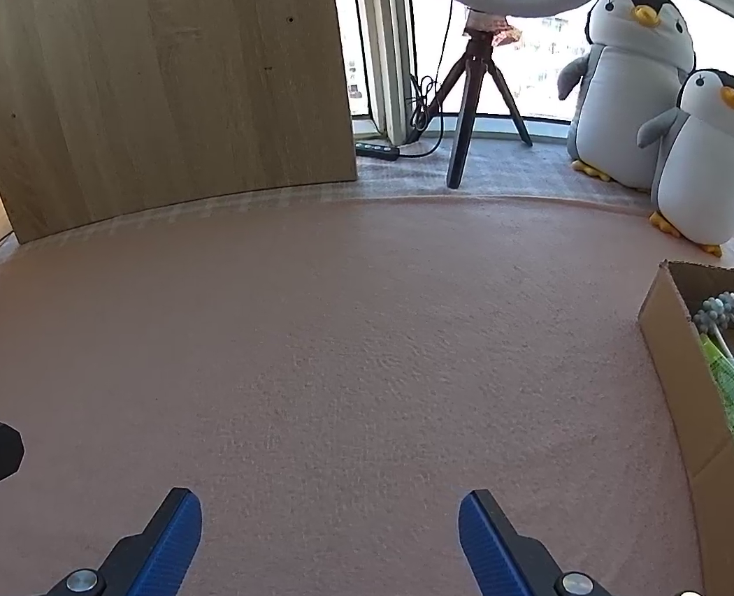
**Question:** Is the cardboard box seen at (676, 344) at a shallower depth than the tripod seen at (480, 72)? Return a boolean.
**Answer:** True

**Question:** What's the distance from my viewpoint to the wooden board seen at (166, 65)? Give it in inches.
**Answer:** 16.7 in.

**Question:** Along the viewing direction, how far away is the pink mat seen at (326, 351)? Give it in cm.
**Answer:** 31.9 cm.

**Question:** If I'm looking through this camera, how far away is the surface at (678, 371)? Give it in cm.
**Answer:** 24.9 cm.

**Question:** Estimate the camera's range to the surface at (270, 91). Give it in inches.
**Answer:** 17.8 in.

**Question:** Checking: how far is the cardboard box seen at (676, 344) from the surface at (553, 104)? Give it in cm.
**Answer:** 46.2 cm.

